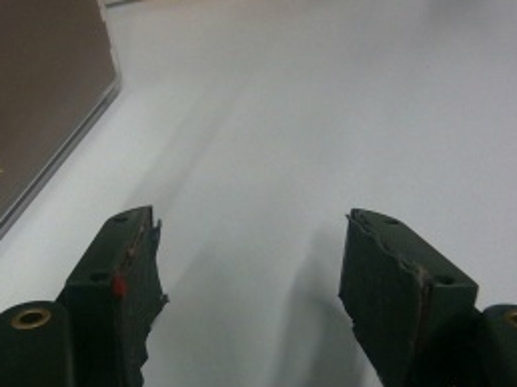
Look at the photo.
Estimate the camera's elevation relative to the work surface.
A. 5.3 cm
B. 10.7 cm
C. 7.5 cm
B
